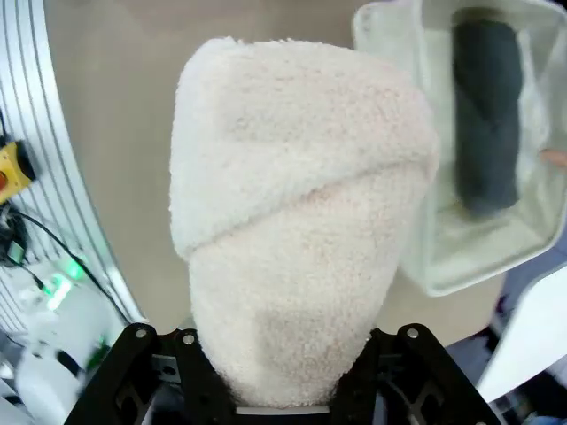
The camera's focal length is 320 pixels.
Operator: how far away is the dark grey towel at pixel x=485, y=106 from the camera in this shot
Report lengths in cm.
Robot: 26.3 centimeters.
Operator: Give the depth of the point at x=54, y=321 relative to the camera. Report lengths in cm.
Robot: 42.5 centimeters.
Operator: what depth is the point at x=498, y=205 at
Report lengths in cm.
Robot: 31.0 centimeters.
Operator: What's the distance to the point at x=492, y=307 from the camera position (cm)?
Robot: 52.0 centimeters.
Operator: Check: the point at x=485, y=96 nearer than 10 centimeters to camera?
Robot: No.
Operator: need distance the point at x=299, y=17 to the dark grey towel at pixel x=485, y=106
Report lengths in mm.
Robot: 206 millimeters.
